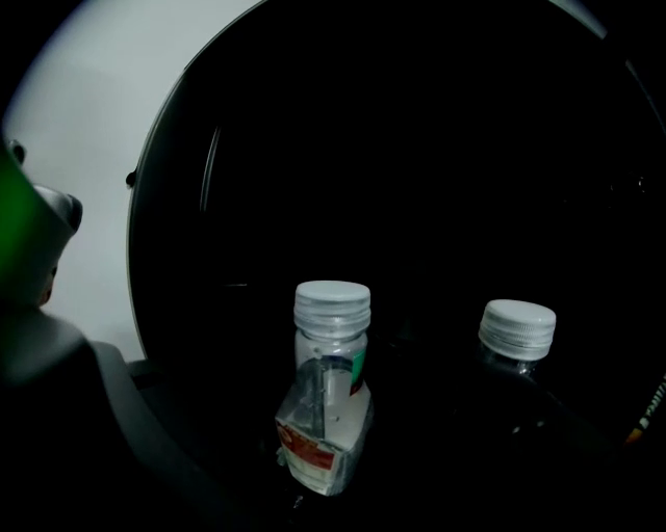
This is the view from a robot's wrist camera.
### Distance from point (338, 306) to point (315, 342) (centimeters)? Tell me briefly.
Just about 2.6 centimeters.

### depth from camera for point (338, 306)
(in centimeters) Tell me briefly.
Depth: 8.5 centimeters.

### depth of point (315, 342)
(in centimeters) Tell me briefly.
8.4 centimeters or so.

